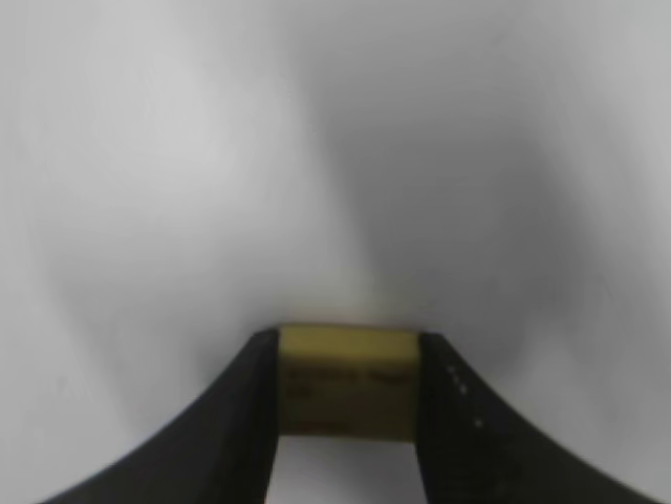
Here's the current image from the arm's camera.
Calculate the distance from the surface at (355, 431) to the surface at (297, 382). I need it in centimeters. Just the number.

1.7

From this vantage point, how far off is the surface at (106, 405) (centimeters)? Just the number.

12.9

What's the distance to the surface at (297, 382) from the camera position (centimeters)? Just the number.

10.9

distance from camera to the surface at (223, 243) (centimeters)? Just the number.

11.5

